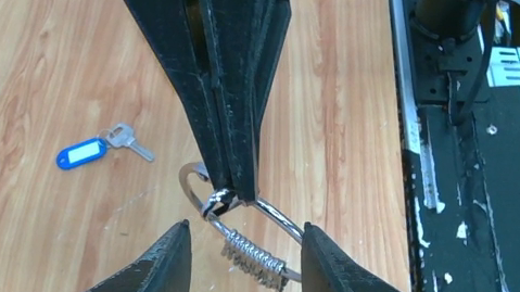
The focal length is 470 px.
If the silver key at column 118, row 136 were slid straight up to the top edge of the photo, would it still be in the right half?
no
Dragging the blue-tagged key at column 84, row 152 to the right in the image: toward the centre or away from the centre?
toward the centre
